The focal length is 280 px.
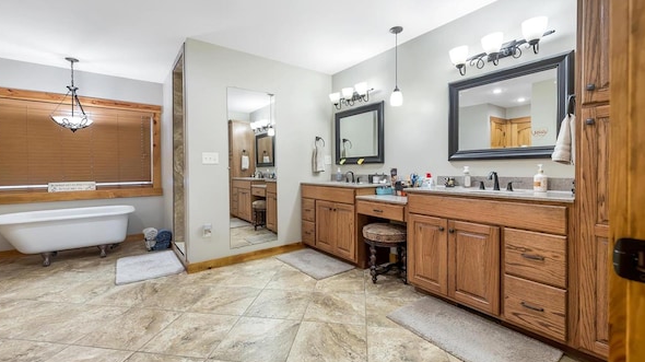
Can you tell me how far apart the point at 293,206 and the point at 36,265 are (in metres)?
3.15

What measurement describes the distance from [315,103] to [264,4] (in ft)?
5.55

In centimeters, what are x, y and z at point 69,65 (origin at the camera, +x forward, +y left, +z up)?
(365, 343, 157)

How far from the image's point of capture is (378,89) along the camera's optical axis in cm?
349

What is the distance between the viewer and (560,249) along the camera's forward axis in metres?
1.67

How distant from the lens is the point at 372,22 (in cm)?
273

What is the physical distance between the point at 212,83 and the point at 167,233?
2.31m

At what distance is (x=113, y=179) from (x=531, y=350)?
207 inches

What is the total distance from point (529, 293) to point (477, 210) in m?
0.59

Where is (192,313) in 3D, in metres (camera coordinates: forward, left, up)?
(2.19, 1.04, -1.06)

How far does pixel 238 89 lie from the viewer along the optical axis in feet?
11.0

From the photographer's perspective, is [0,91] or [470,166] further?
[0,91]

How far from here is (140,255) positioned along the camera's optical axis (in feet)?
11.9

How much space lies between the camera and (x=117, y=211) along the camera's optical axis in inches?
145

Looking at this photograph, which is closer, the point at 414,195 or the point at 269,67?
the point at 414,195

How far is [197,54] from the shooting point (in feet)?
9.97

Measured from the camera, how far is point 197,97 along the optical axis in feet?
9.99

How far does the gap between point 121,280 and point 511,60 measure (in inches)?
165

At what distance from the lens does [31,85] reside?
140 inches

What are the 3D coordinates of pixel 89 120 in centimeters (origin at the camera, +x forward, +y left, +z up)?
(391, 338, 87)

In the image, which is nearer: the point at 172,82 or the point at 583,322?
the point at 583,322

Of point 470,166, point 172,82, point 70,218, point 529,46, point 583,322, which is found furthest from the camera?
point 172,82

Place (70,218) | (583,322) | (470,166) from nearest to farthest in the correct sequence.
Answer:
(583,322), (470,166), (70,218)
